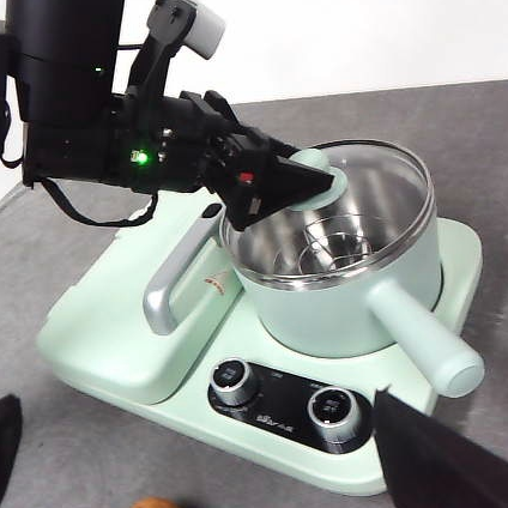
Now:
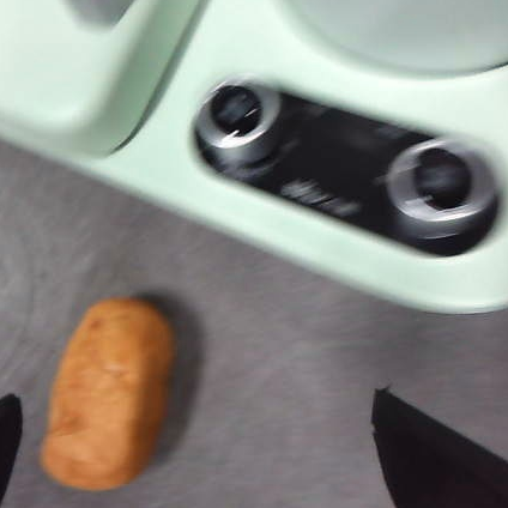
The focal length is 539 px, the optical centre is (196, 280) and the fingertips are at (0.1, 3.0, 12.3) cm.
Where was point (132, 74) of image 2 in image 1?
[178, 356]
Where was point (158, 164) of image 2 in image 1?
[187, 408]
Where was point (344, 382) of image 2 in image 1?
out of view
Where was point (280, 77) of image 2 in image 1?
[256, 356]
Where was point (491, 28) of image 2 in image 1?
[356, 335]
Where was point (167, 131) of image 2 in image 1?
[195, 388]
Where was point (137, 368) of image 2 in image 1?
out of view
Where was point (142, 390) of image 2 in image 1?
out of view
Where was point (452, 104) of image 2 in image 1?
[342, 372]
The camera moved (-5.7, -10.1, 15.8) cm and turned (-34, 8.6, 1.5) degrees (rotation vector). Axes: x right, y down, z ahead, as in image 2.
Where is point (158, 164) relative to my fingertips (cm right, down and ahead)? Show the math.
In image 1: (187, 408)
Lens distortion: small
Corrected for the turn = (187, 408) rotated by (34, -8.6, -1.5) degrees = (100, 77)
Shift in y = 77 − 164 = -87 px
Pixels from centre = 77 − 280 = -203 px
Depth = (focal length × move down − pixels from centre × move ahead) / shift = (539 × (-10.1) − (-203) × 15.8) / (-87) = (-5443.9 − (-3207.4)) / (-87) = -2236.5 / (-87) = 25.7 cm
Right of the camera = (x − centre x) × depth / focal length = (158 − 196) × 25.7 / 539 = -1.8 cm
Down from the camera = (y − centre y) × depth / focal length = (164 − 280) × 25.7 / 539 = -5.5 cm
Offset = (right, down, depth) − fingertips = (-1.8, -5.5, 25.7) − (0.1, 3.0, 12.3) = (-1.9, -8.5, 13.4) cm
If I closed now, would that point be between the fingertips? no
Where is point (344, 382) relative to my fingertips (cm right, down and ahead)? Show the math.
In image 1: out of view, so can't triangulate
Estimated depth ≈ 26.4 cm
Right of the camera = (x − centre x) × depth / focal length = (344 − 196) × 26.4 / 539 = 7.2 cm
Down from the camera = (y − centre y) × depth / focal length = (382 − 280) × 26.4 / 539 = 5.0 cm
Offset = (right, down, depth) − fingertips = (7.2, 5.0, 26.4) − (0.1, 3.0, 12.3) = (7.1, 2.0, 14.1) cm
If I closed now, would that point be between the fingertips? no
